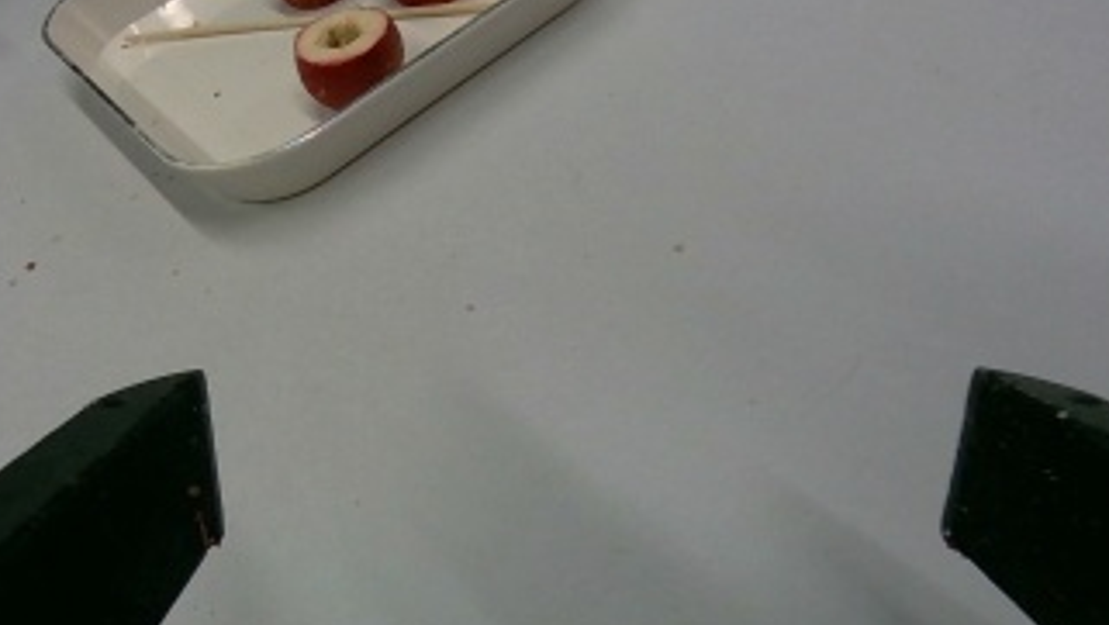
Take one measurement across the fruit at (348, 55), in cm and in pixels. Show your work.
True span ≈ 2.9 cm
Opposite edges: (301, 79), (397, 31)
Apparent span = √((397 - 301)² + (79 - 31)²) = 107 px
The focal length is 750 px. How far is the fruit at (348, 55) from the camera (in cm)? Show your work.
Distance from the camera = focal length · true span / apparent span = 750 · 2.9 / 107 = 20.3 cm
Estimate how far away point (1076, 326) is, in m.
0.132
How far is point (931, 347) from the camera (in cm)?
13.6
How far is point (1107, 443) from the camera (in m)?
0.067
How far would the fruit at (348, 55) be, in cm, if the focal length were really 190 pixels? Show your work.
Distance from the camera = focal length · true span / apparent span = 190 · 2.9 / 107 = 5.1 cm
